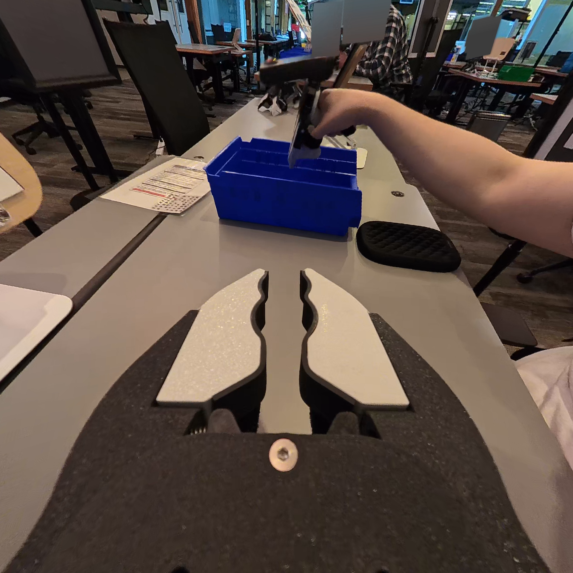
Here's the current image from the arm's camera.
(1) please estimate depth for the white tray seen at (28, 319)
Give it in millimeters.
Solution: 304 mm
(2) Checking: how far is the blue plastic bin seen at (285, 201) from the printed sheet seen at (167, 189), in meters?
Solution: 0.318 m
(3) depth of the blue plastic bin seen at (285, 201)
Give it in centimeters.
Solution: 44.2 cm
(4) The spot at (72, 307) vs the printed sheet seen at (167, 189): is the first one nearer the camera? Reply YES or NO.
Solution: YES
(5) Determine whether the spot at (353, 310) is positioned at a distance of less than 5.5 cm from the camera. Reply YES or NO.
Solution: NO
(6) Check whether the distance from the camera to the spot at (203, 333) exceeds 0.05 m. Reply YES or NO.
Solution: YES
